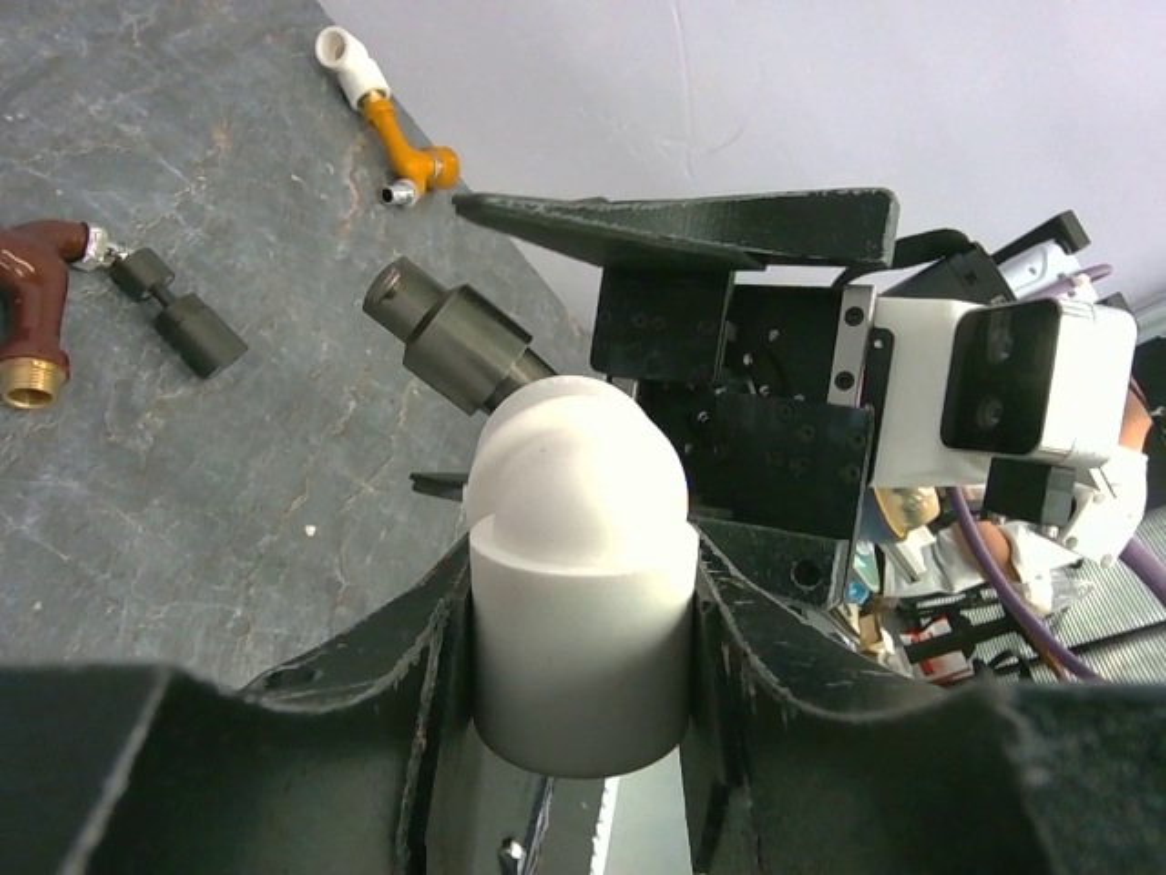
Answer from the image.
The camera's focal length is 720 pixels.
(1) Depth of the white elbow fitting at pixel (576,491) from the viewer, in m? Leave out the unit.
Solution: 0.099
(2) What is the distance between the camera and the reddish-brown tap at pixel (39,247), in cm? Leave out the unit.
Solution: 32.9
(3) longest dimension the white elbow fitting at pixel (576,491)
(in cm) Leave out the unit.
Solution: 6.1
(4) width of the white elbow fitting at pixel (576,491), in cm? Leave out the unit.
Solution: 3.3
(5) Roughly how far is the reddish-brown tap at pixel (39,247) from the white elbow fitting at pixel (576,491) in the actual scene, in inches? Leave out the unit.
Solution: 14.1
